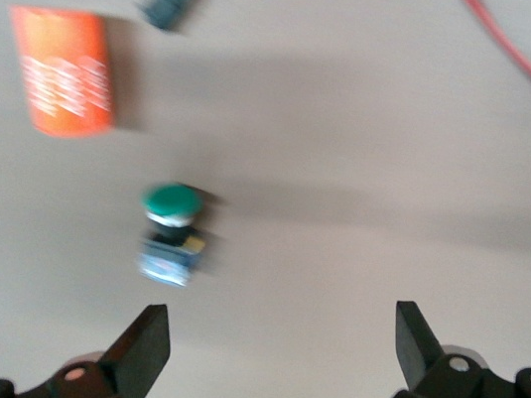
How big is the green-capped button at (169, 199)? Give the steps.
True span ≈ 4.2 cm
Edge pixels: (142, 199), (200, 199)
Span in pixels = 200 - 142 = 58 px
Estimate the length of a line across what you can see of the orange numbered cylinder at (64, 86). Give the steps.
True span ≈ 8.2 cm
Edge pixels: (56, 9), (70, 136)
Span in pixels = sqrt((70 - 56)^2 + (136 - 9)^2) = 128 px
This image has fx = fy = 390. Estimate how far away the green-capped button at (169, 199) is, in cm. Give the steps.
Depth = focal length * true span / span in pixels = 390 * 4.2 / 58 = 28.2 cm
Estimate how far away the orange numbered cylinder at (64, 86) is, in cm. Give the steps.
Depth = focal length * true span / span in pixels = 390 * 8.2 / 128 = 25.0 cm
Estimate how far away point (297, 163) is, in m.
0.285
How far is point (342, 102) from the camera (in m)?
0.263
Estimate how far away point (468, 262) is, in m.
0.288
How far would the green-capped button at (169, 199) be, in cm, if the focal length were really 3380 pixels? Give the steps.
Depth = focal length * true span / span in pixels = 3380 * 4.2 / 58 = 244.8 cm
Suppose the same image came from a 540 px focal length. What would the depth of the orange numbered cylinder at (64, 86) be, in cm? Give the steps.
Depth = focal length * true span / span in pixels = 540 * 8.2 / 128 = 34.6 cm
